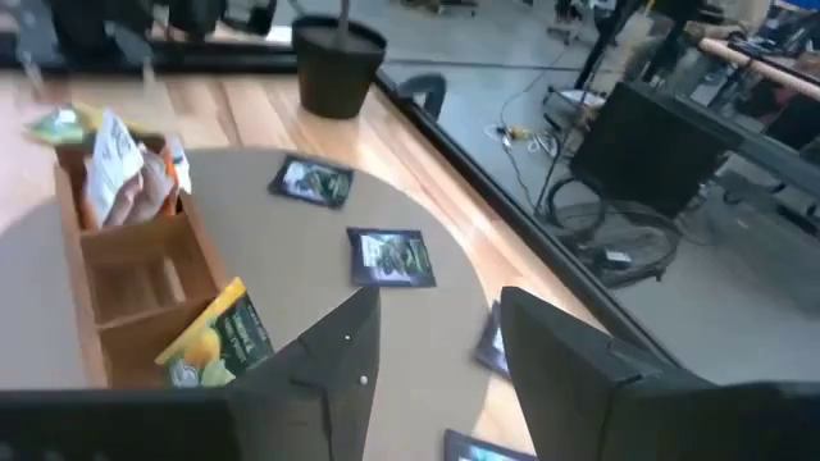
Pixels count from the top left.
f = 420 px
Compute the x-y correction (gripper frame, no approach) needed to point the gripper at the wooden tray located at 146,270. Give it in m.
left by 0.20; down by 0.07
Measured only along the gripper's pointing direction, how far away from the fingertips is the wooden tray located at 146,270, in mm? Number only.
173
